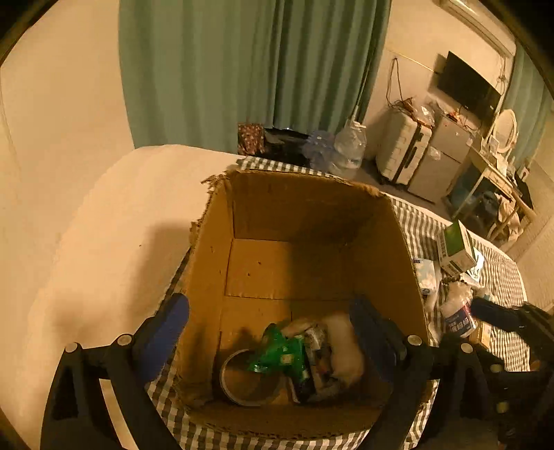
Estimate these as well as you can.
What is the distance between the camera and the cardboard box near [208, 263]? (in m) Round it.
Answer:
0.21 m
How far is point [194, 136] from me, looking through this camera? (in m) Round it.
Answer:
0.80 m
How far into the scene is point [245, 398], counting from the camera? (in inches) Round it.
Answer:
8 in
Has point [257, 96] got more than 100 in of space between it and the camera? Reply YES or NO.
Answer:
NO
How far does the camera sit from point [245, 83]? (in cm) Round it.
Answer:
120 cm
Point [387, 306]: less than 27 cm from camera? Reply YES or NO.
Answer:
YES
